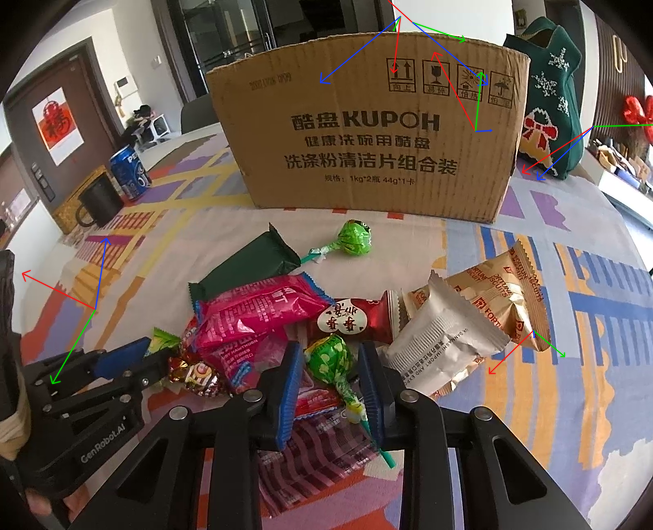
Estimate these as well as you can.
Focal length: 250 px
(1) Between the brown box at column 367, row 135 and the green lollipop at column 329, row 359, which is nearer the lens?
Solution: the green lollipop
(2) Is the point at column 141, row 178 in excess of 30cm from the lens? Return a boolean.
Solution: true
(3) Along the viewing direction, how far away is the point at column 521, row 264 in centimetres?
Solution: 11.7cm
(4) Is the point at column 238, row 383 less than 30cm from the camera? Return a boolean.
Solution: true
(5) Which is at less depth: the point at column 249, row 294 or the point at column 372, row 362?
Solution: the point at column 372, row 362
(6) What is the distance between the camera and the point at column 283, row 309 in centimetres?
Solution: 13.4cm
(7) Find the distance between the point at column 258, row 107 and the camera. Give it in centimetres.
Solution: 14.8cm
